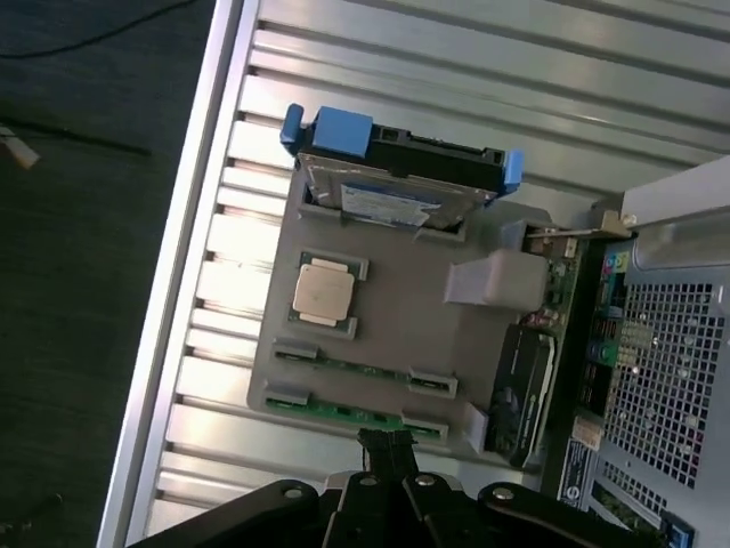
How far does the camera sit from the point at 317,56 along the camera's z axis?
37.9cm

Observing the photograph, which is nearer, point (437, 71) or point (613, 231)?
point (613, 231)

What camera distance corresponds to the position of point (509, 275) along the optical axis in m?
0.23

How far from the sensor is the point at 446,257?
1.209 ft

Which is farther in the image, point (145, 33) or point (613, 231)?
point (145, 33)

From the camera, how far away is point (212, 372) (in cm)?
36.8

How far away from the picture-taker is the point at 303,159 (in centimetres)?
22.7

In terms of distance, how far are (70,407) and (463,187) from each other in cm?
133.6

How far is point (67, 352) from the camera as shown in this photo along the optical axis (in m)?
1.20

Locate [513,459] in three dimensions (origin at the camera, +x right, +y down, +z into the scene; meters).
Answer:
(0.100, 0.120, 0.297)

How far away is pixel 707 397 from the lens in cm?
23.4

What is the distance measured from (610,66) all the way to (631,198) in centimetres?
14.8

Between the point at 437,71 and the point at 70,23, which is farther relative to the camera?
the point at 70,23

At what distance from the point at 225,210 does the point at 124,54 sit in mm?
1171

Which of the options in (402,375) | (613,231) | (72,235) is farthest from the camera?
(72,235)

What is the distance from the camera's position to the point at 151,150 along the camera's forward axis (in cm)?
122.4

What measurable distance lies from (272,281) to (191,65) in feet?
3.71

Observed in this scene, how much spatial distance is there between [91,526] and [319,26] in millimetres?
1361

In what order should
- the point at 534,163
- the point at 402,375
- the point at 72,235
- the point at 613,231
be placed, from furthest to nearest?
the point at 72,235, the point at 534,163, the point at 402,375, the point at 613,231

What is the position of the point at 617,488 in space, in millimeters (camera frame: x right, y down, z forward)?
(168, 139, 295)

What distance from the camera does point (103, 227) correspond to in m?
1.21

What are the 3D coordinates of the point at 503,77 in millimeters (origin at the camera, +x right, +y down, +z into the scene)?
(120, -174, 384)

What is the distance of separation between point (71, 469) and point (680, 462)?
1.40 metres
